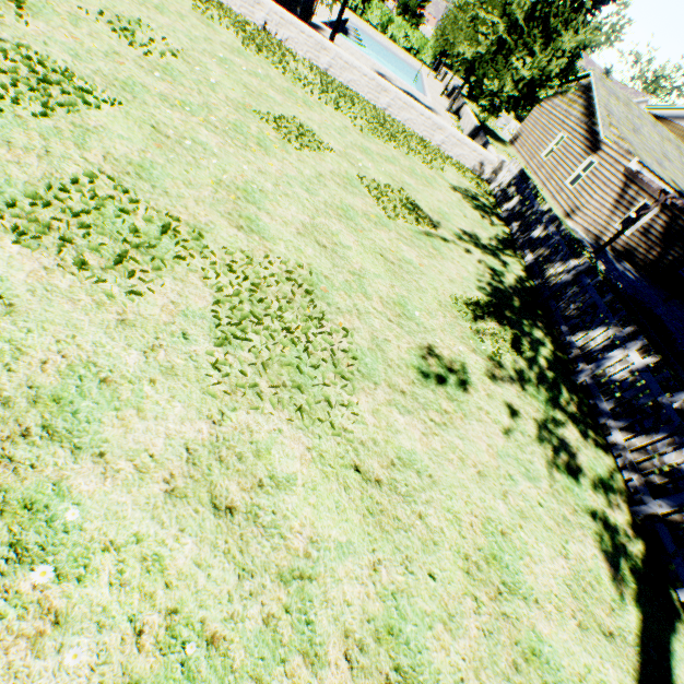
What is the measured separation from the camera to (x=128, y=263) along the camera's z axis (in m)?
3.50

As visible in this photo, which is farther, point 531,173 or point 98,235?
point 531,173

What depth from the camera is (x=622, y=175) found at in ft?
53.8

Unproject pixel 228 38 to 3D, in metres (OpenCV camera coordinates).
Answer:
(-3.18, -8.52, 9.86)

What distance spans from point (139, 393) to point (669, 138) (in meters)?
32.4

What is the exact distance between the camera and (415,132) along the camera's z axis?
13.7 metres

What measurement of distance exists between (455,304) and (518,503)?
345 centimetres

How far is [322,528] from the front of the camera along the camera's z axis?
9.20 feet

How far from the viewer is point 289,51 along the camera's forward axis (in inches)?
474

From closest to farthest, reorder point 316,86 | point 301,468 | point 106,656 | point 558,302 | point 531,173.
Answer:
point 106,656 < point 301,468 < point 558,302 < point 316,86 < point 531,173

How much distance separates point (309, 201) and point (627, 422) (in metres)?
6.38

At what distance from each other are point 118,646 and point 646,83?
106 meters

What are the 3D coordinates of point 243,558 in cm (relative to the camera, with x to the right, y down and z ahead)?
(-69, 151, 242)

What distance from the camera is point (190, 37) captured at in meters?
8.43

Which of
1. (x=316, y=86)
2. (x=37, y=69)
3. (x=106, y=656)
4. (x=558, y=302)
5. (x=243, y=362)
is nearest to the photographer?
(x=106, y=656)

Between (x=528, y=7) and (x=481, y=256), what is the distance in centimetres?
1035

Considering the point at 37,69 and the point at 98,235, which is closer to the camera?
the point at 98,235

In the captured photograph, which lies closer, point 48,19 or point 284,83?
point 48,19

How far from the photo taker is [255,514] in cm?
263

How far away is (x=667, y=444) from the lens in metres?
5.00

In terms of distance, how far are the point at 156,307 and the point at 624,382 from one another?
710 centimetres

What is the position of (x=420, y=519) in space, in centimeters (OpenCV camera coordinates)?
(73, 167, 327)

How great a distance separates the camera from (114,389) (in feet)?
8.87
